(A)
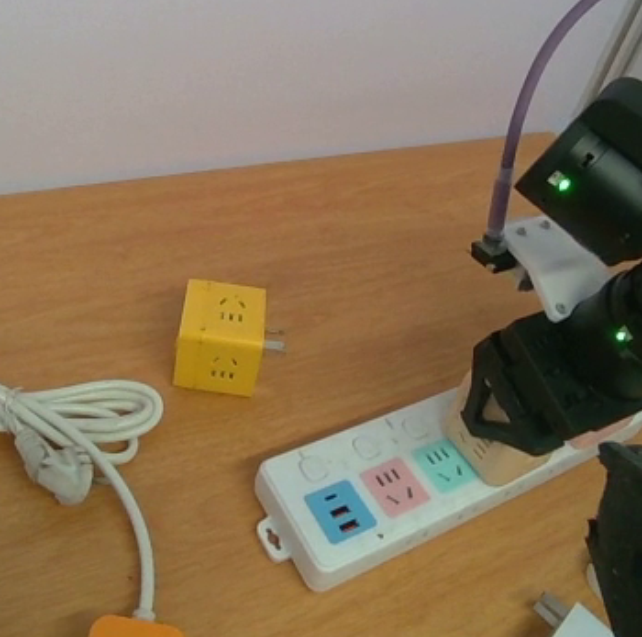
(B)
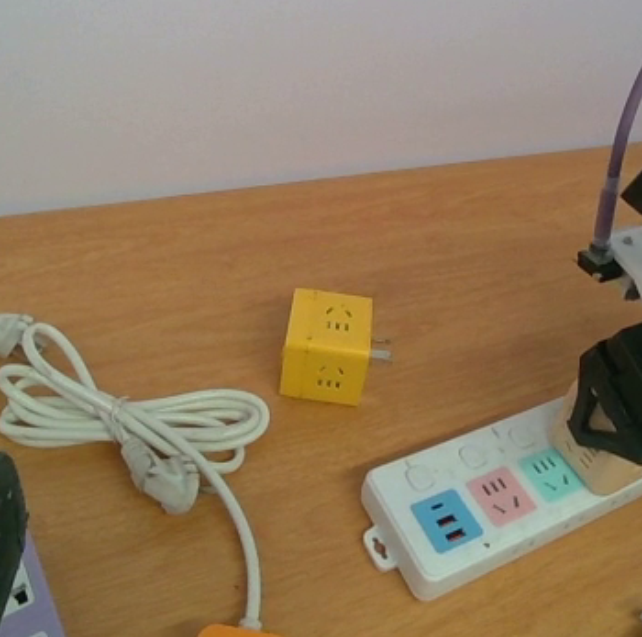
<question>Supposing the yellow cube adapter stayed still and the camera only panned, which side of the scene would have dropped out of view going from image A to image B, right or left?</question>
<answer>right</answer>
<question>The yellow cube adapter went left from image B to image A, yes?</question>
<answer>yes</answer>
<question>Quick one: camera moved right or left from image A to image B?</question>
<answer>left</answer>
